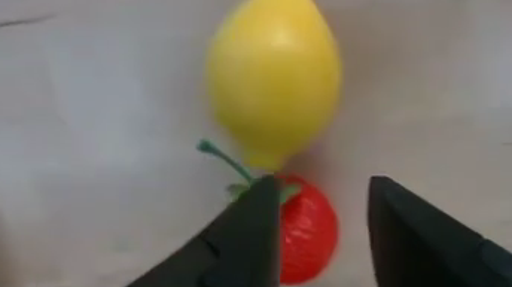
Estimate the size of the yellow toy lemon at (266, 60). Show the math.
True size ≈ 4.8 cm
Opposite edges: (238, 6), (309, 143)
Apparent size = √((309 - 238)² + (143 - 6)²) = 154 px
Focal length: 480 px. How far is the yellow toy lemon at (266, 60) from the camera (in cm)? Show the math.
Depth = focal length · true size / apparent size = 480 · 4.8 / 154 = 15.0 cm
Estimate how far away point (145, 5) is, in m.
0.17
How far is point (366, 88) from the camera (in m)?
0.18
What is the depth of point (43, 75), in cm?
18.0
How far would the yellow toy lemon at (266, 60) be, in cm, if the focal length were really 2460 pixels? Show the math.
Depth = focal length · true size / apparent size = 2460 · 4.8 / 154 = 76.7 cm
